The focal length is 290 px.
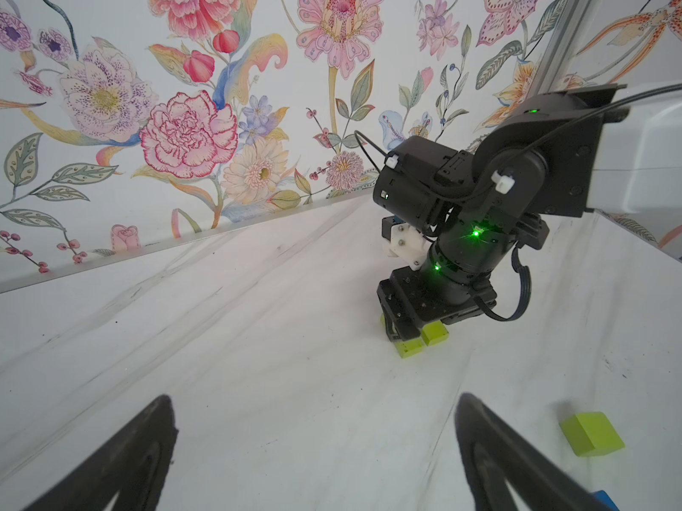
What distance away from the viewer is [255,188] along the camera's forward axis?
56.1 cm

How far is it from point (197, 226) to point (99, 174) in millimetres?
174

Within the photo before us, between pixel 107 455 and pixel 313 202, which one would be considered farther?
pixel 313 202

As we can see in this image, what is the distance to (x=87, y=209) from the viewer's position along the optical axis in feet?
1.464

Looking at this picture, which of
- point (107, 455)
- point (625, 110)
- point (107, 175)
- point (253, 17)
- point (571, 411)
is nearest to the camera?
point (107, 455)

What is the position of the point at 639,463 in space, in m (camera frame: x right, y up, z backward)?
(0.299, -0.196, -0.324)

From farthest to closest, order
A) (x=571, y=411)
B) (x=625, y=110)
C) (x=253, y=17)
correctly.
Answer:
(x=253, y=17), (x=571, y=411), (x=625, y=110)

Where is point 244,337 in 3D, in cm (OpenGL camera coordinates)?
(-13.5, -10.6, -39.1)

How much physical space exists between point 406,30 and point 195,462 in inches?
26.53

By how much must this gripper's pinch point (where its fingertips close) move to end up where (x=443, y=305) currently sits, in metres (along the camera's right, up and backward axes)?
(0.115, -0.001, -0.219)

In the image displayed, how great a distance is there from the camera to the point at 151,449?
79mm

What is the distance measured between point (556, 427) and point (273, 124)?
559 millimetres

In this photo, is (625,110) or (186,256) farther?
(186,256)

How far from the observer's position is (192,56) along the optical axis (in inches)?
15.53

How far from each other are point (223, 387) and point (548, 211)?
0.363 metres

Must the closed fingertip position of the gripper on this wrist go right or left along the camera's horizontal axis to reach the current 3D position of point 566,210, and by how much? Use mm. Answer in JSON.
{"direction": "right", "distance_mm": 151}

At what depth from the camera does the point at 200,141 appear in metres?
0.466

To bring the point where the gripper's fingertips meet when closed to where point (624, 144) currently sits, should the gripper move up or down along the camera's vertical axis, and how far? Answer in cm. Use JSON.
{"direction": "up", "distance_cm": 10.4}

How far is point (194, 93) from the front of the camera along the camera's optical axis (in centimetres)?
42.2

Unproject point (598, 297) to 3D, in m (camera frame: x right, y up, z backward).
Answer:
(0.378, -0.058, -0.463)

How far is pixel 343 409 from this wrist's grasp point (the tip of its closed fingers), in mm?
271

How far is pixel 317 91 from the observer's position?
507mm

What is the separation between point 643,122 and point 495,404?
11.69 inches

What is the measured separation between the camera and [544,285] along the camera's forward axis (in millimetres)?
475

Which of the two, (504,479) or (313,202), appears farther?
(313,202)

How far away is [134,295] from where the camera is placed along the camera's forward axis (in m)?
0.426

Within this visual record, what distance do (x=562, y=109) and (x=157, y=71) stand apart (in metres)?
0.475
